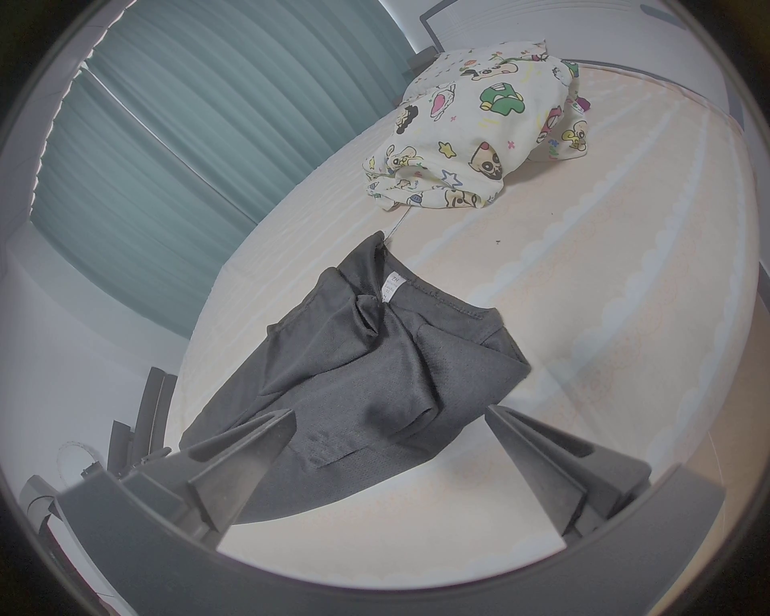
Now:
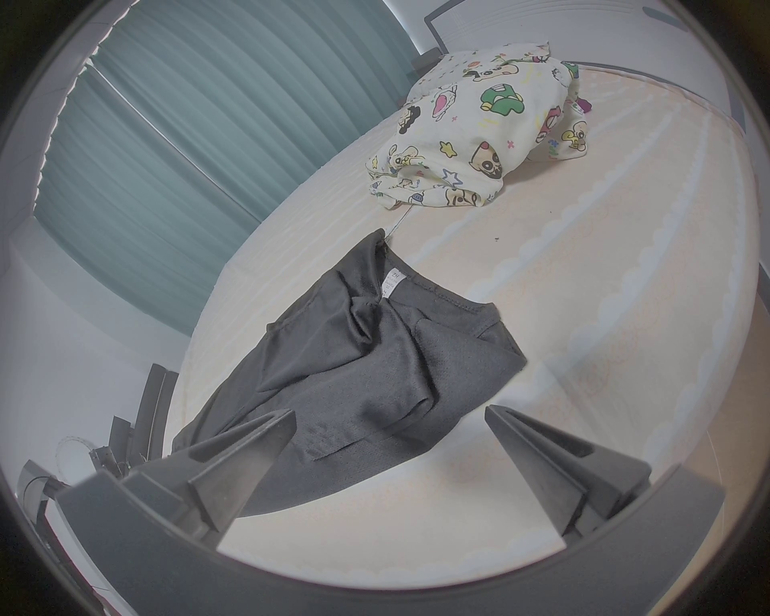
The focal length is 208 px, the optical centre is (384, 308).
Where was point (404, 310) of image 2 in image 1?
[405, 315]
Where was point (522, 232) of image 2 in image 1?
[524, 234]
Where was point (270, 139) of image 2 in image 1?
[266, 140]
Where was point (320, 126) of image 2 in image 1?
[316, 126]
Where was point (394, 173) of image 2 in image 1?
[391, 174]
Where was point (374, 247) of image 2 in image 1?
[373, 250]
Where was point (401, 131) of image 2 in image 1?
[398, 131]
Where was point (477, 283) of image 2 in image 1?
[479, 287]
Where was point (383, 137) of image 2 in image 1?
[380, 137]
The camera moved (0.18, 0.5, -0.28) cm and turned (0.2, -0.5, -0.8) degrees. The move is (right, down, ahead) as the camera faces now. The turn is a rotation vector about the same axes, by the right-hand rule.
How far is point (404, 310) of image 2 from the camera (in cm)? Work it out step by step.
Match in image 1: (405, 315)
Lens distortion: small
Without the rotation = (405, 315) rotated by (-0.2, 0.5, 0.8) degrees = (407, 316)
Disparity in y = 316 - 310 = 6 px, too small to triangulate
Depth by eye ~ 17.3 cm
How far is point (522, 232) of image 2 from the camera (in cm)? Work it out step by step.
Match in image 1: (524, 234)
Lens distortion: too large to triangulate
Depth by eye ~ 15.3 cm
